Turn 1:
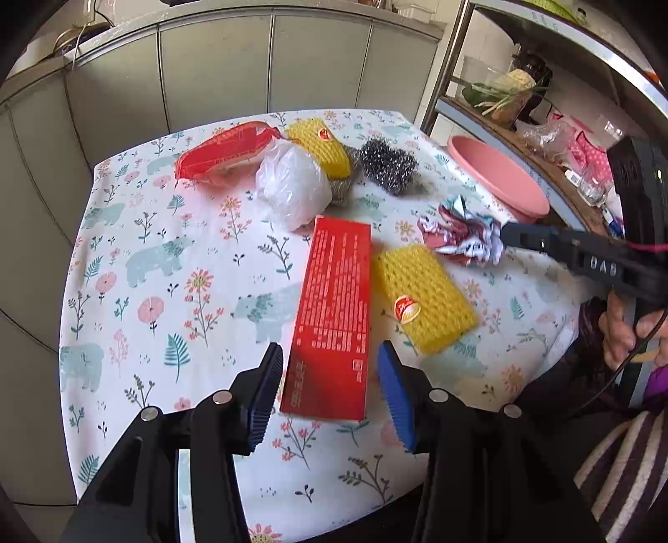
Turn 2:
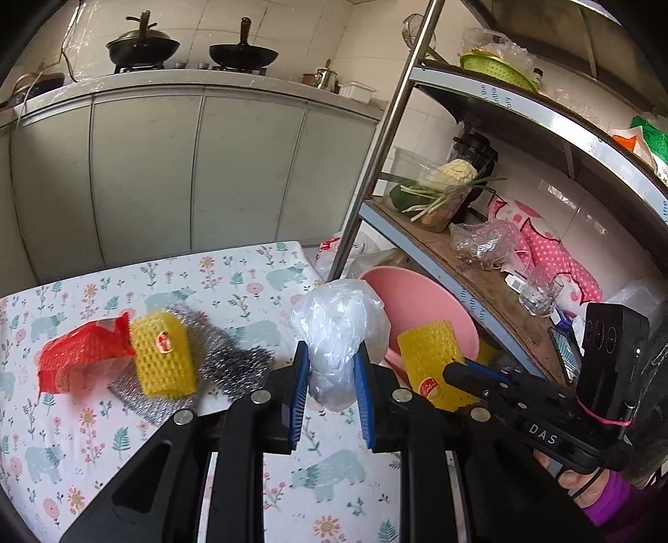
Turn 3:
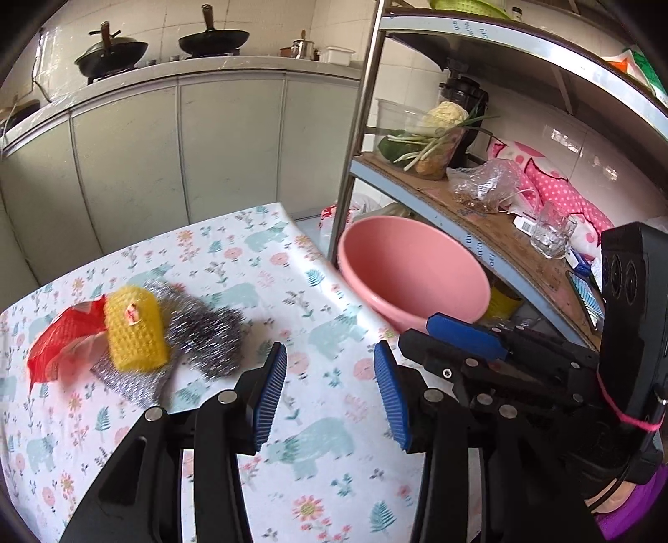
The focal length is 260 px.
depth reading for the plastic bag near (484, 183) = 38 centimeters
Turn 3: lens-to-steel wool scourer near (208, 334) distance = 18 centimeters
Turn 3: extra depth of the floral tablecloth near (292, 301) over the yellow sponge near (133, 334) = 10 centimeters
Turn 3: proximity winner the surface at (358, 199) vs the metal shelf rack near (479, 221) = the metal shelf rack near (479, 221)
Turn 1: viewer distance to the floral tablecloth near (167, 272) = 17 centimeters
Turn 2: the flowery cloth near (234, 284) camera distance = 32 centimeters
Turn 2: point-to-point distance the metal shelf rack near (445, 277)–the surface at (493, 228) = 15 centimeters
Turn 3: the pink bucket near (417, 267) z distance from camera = 44 centimeters
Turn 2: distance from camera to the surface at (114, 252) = 71 centimeters
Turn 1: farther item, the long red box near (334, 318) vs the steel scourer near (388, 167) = the steel scourer
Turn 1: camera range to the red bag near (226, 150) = 19 centimeters
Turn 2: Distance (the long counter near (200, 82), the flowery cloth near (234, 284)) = 71 centimeters
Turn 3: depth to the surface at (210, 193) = 86 centimeters
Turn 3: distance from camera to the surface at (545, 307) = 32 centimeters
